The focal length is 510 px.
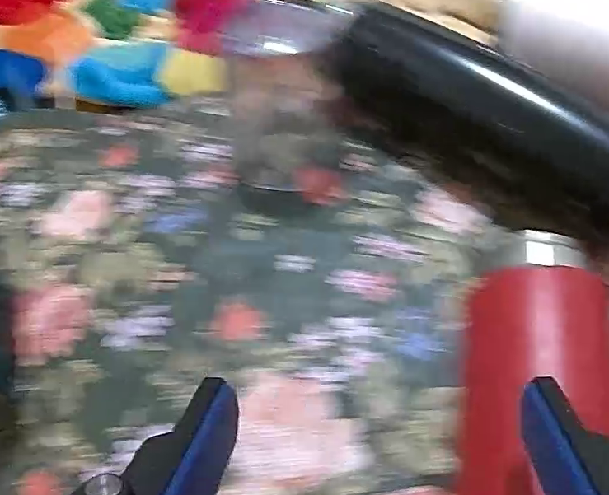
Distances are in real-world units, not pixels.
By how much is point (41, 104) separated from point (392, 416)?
1.635ft

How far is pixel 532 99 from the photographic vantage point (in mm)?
213

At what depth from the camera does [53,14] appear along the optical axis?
55.5 centimetres

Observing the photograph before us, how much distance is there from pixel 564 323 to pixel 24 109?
0.545 meters

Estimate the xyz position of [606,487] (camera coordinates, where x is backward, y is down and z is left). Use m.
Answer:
(-0.067, 0.041, -0.050)

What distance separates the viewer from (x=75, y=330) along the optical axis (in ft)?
0.767

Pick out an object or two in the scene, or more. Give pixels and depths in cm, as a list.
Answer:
- floral cloth (230,304): 23.2 cm

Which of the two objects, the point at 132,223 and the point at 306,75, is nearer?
the point at 306,75

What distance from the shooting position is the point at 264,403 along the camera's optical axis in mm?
203

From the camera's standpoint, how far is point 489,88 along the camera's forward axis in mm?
223

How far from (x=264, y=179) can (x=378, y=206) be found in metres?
0.063

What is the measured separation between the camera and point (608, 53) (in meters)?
0.227

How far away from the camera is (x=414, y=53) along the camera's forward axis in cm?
24.4

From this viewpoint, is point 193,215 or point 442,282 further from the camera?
point 193,215

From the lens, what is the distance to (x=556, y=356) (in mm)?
142

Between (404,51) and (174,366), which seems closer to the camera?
(174,366)

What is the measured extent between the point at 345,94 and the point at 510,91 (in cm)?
9.9

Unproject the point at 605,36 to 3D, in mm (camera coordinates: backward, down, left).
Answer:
(-226, -119, -161)
